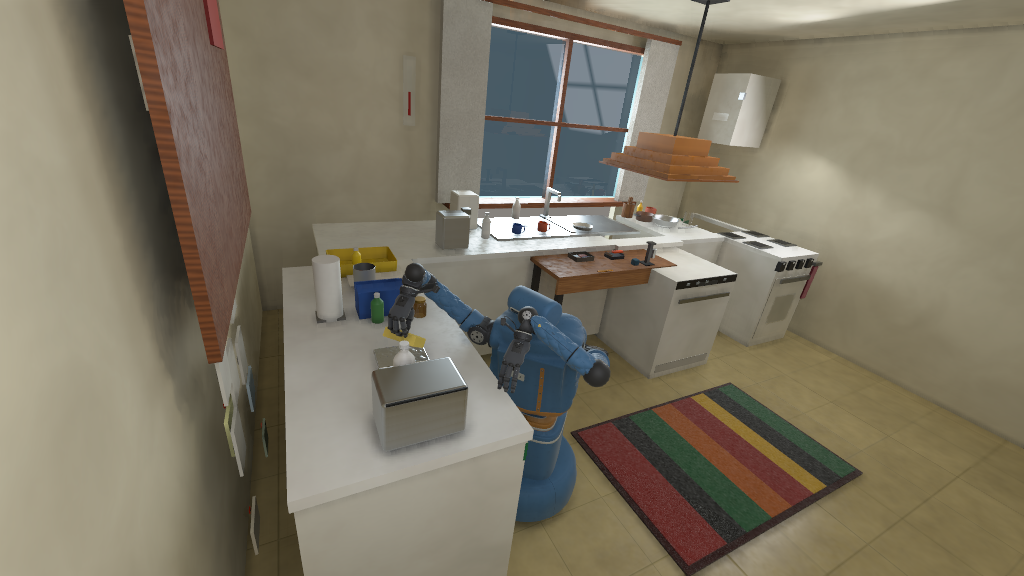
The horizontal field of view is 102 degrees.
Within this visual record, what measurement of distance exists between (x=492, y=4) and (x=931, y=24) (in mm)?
3228

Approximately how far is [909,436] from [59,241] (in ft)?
14.381

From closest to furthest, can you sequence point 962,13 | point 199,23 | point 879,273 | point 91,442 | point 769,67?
point 91,442
point 199,23
point 962,13
point 879,273
point 769,67

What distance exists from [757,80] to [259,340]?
497.3cm

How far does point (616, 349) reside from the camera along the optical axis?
3.577m

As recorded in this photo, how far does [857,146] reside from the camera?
12.000 feet

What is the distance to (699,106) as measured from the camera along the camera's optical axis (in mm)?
4865

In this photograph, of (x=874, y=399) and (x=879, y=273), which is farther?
(x=879, y=273)

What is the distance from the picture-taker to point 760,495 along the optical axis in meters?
2.313

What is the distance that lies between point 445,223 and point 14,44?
7.183 feet

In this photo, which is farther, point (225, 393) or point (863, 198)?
point (863, 198)

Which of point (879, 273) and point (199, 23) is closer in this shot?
point (199, 23)

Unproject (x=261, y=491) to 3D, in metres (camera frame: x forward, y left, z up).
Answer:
(2.051, 1.238, -1.006)

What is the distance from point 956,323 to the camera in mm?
3213

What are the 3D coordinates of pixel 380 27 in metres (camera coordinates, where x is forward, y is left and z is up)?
(3.145, 0.997, 1.975)

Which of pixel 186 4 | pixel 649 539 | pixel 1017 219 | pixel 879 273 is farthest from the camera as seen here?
pixel 879 273

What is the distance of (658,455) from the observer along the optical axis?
8.224ft

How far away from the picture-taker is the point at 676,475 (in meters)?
2.380

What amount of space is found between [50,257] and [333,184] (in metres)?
3.047

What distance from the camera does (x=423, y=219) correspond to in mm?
3918

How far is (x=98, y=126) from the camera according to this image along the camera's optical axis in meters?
0.827

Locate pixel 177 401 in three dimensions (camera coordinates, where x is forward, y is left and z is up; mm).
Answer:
(1114, 899, -305)

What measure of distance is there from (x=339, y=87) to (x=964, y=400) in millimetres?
5401
